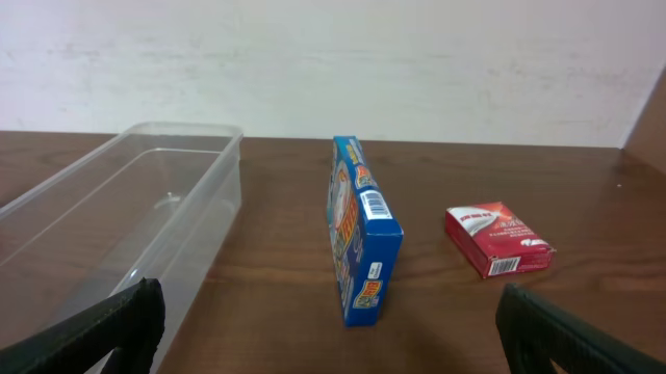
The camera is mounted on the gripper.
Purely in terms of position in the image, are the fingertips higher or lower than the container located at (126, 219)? lower
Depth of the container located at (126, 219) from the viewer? 372 millimetres
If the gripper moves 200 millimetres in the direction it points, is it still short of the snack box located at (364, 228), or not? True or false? false
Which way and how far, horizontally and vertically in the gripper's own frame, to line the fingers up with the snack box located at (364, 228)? right by 24 millimetres, down by 57 millimetres
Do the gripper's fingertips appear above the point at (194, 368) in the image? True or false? true
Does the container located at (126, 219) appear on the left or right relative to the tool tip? left
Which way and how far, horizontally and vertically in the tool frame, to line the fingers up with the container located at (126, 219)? left by 228 millimetres, down by 118 millimetres
